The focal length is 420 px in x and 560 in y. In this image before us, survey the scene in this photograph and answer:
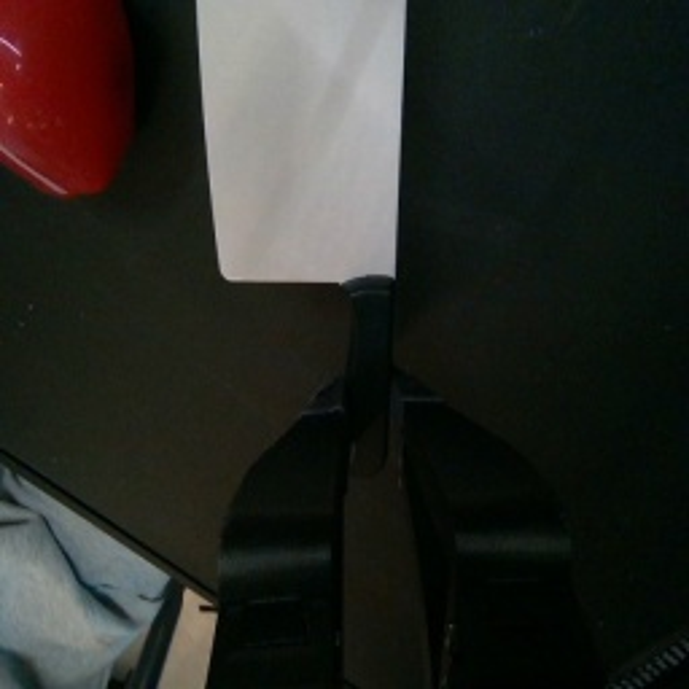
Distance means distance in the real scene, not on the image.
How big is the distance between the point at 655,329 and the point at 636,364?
0.013m

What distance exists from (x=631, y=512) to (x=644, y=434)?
3.3cm

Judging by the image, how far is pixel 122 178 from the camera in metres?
0.169

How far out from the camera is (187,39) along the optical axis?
0.149m

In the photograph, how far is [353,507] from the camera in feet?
0.713

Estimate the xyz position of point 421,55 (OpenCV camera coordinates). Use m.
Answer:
(0.025, -0.073, 0.142)

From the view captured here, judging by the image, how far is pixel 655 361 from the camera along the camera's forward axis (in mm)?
171

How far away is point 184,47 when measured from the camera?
0.492 ft

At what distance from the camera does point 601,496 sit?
19.6cm

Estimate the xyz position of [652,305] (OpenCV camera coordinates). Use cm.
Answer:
(11.9, -1.1, 16.3)

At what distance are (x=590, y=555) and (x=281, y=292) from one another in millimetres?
179

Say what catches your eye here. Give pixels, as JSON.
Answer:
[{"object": "cleaver", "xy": [302, 135]}]

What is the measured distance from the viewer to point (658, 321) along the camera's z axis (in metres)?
0.165

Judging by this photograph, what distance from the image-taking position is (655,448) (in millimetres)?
184
